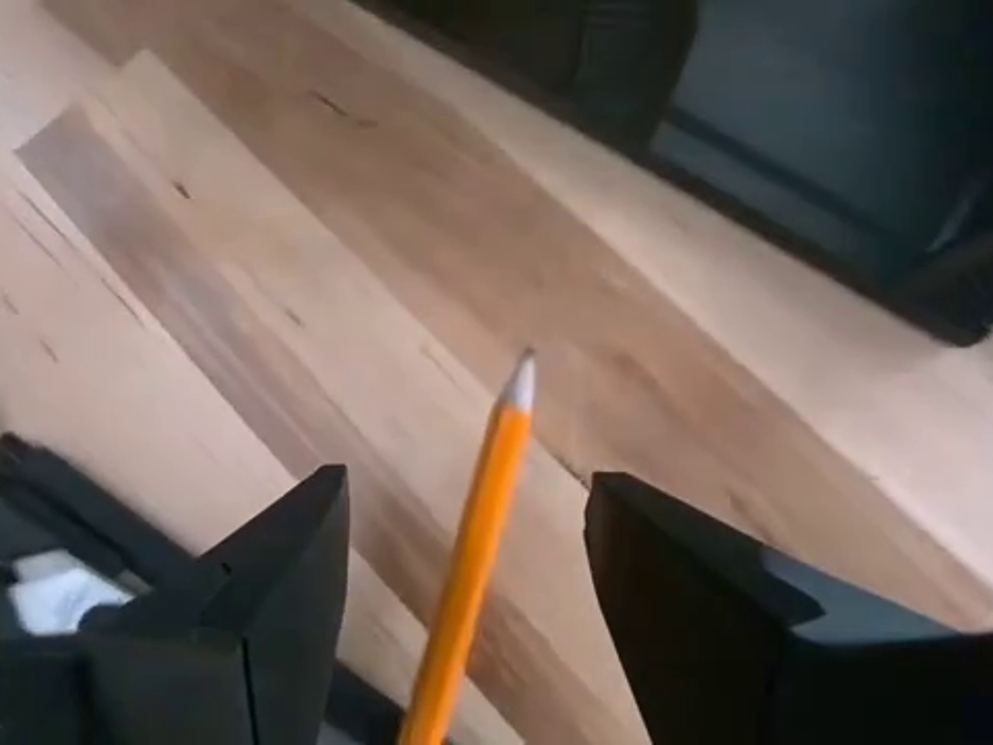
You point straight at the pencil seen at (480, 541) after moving 0.00m to the right and 0.02m down.
